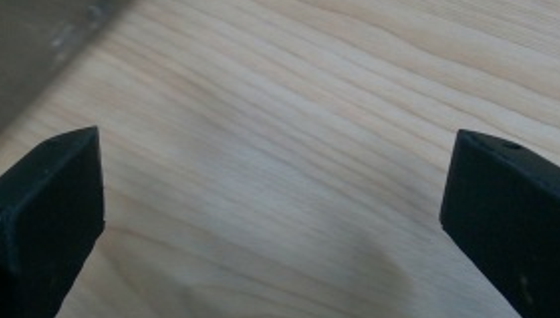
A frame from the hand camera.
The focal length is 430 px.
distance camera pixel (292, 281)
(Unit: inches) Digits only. 4.5
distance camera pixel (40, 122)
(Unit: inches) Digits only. 5.2
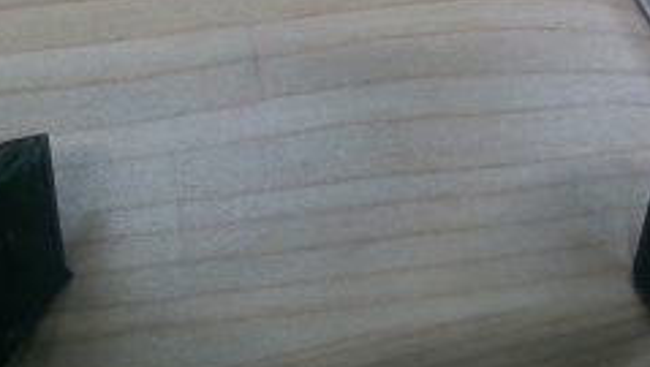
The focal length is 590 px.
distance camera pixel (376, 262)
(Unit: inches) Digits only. 3.9
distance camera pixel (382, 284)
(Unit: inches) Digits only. 3.8
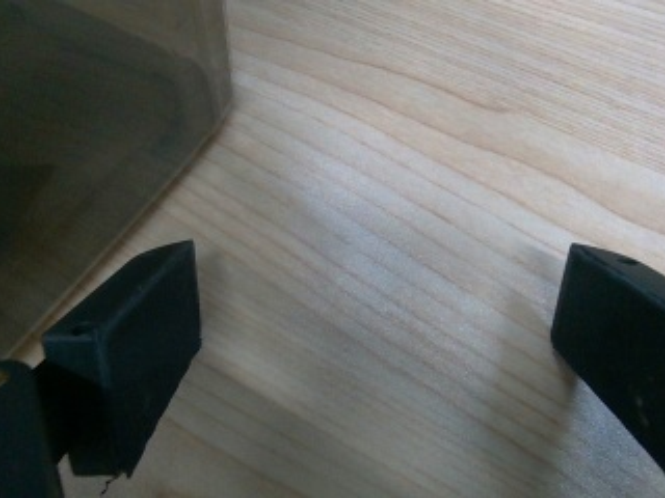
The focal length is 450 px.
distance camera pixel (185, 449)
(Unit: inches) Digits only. 3.6
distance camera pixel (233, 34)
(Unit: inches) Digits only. 5.9
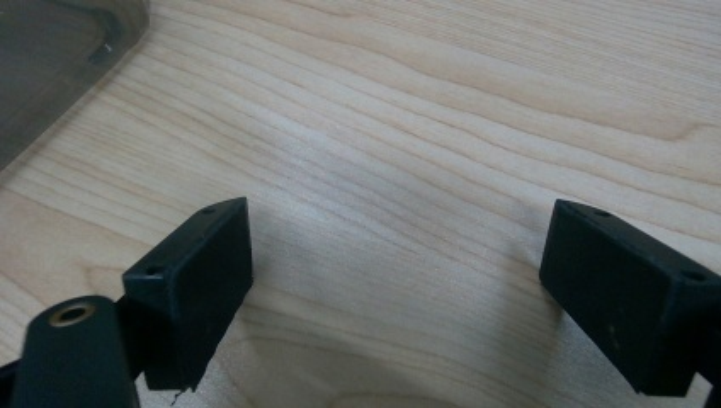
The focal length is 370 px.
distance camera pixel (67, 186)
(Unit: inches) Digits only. 4.6
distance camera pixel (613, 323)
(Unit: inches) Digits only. 2.7
